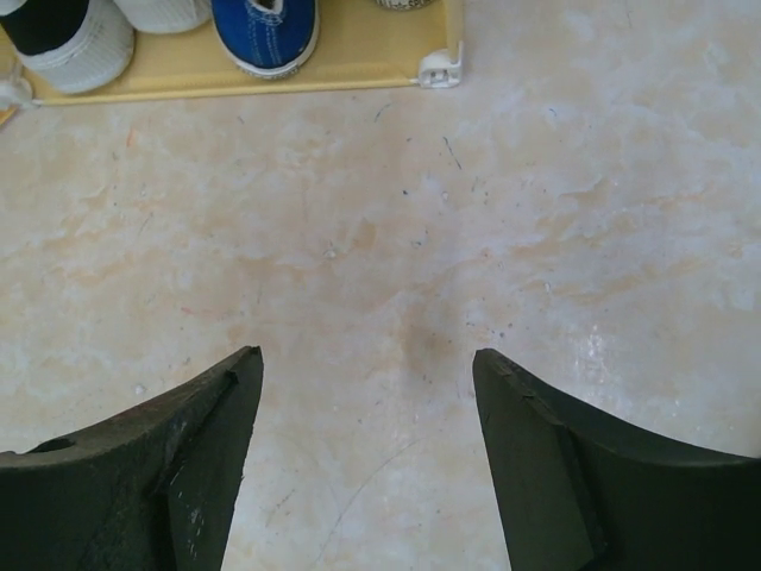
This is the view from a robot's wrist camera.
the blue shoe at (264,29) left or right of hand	left
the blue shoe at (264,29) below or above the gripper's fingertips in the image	above
